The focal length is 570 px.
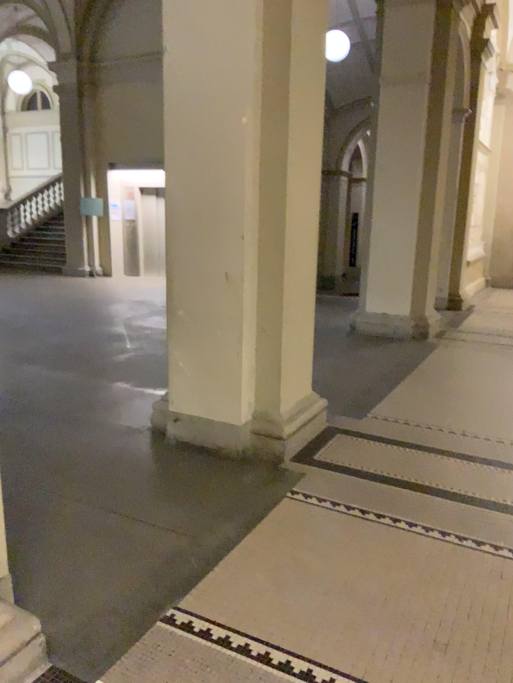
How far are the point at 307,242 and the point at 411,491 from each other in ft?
5.36

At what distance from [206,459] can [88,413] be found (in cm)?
118

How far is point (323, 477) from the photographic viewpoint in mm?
3385

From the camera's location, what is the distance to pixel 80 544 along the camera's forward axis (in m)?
2.65

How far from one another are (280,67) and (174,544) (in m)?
2.69

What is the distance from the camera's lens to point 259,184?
3.44m

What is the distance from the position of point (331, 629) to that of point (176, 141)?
8.93 feet

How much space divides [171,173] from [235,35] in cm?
85

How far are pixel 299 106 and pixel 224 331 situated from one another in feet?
4.64

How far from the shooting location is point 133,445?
3.79 m

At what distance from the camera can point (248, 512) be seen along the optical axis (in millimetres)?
2961

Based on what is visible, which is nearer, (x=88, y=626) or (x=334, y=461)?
(x=88, y=626)

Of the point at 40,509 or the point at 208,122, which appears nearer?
the point at 40,509

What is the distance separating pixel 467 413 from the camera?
4.36 m

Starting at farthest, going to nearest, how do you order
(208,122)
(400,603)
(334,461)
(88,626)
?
1. (334,461)
2. (208,122)
3. (400,603)
4. (88,626)

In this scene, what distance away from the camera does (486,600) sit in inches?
90.0

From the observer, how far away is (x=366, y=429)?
411cm

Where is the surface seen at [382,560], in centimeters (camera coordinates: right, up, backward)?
(55, -98, -255)

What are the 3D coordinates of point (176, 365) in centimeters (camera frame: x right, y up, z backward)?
(-54, -17, -380)

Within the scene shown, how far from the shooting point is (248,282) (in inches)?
140

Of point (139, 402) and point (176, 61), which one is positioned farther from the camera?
point (139, 402)

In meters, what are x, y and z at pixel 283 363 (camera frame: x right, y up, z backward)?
(0.17, -0.16, -3.79)

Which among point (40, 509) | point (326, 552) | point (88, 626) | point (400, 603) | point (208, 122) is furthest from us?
point (208, 122)
